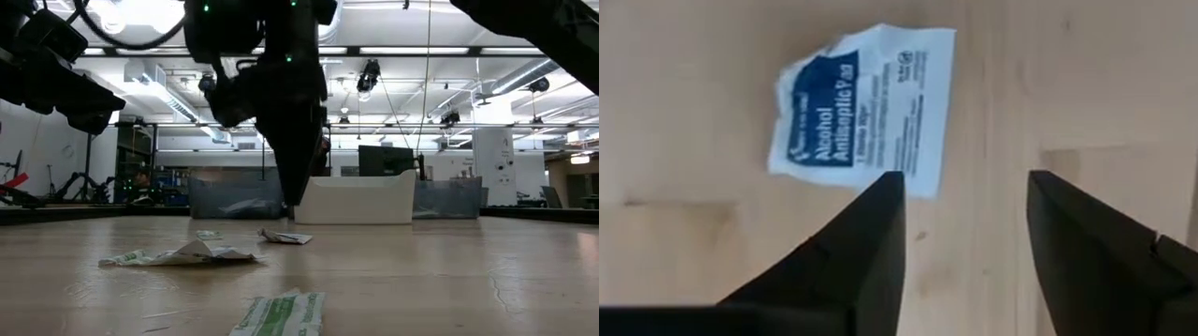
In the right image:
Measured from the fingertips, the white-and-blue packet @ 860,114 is 1.7 in away.
